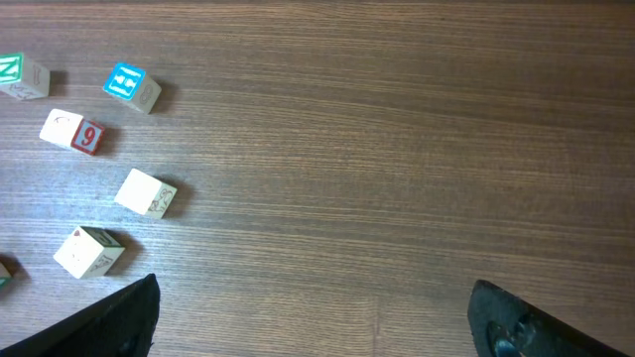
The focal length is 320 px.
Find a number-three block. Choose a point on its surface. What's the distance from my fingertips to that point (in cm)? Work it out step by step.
Where the fingertips would meet: at (313, 295), depth ~ 9.5 cm
Number-three block: at (131, 85), depth ~ 28.5 cm
Forward = object depth - fingertip depth = 28.5 - 9.5 = 19.0 cm
Right of the fingertips ~ -16.3 cm
Down from the fingertips ~ -11.6 cm
Total distance = sqrt(forward**2 + right**2 + down**2) = sqrt(19.0**2 + (-16.3)**2 + (-11.6)**2) = 27.6 cm
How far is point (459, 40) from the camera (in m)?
0.321
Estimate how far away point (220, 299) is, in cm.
26.8
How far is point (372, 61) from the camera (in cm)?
31.7
